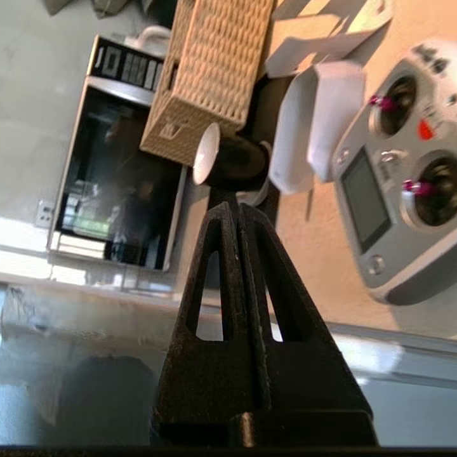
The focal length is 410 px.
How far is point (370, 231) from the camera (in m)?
0.33
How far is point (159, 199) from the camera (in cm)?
101.6
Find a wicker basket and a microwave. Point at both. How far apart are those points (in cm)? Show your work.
Wicker basket: at (202, 96), depth ≈ 68.7 cm
Microwave: at (120, 192), depth ≈ 98.8 cm
Offset in the image plane ≈ 23.6 cm
Depth offset = 98.8 − 68.7 = 30.1 cm
Total distance = √(offset in the image plane² + depth offset²) = √(23.6² + 30.1²) = 38.2 cm
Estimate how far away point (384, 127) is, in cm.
33.8
